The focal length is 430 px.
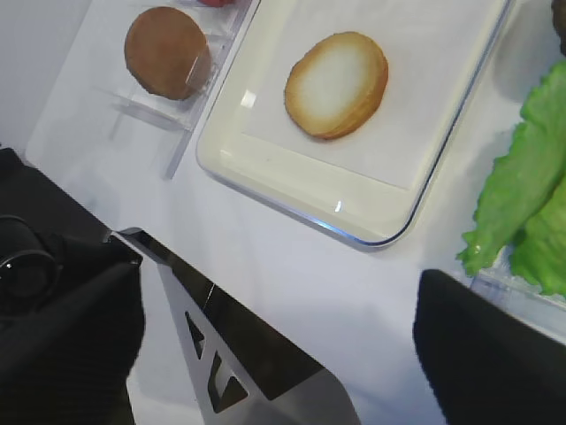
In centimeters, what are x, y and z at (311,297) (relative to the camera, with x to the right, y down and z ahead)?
(2.1, 7.9, 34.7)

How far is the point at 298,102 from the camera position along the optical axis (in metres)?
0.385

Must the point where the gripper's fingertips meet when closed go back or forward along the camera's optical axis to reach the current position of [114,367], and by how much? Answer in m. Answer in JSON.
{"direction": "back", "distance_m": 0.018}

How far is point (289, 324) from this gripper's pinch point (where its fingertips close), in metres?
0.243

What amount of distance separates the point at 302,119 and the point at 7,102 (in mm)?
852

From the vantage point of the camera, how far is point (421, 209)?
309 millimetres

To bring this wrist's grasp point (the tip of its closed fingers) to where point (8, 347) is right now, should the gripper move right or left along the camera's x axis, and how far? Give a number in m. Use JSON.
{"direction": "left", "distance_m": 0.047}

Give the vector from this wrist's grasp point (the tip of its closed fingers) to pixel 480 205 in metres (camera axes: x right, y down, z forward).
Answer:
(0.085, -0.022, 0.066)

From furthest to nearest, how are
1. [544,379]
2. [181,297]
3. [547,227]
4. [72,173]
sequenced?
1. [72,173]
2. [181,297]
3. [547,227]
4. [544,379]

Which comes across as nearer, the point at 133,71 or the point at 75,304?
the point at 75,304

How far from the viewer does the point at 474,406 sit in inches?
3.55

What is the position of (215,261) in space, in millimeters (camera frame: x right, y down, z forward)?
(-69, 61, 425)

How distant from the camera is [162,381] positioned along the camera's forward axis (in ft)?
1.750

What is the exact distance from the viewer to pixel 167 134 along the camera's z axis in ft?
1.757

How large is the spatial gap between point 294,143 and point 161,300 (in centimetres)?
26.3

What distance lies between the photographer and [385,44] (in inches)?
14.33

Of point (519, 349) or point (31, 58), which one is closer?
point (519, 349)

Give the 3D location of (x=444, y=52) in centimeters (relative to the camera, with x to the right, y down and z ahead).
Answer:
(12.0, -11.1, 32.9)

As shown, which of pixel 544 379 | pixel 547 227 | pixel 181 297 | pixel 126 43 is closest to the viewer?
pixel 544 379

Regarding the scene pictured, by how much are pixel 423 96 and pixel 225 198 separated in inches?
8.42

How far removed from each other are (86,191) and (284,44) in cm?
37.0

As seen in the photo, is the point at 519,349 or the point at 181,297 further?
the point at 181,297

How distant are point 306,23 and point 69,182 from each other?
449 mm

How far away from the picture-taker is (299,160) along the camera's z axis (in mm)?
390

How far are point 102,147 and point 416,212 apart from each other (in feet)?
1.620

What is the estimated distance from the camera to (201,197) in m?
0.464

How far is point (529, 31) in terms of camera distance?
297 mm
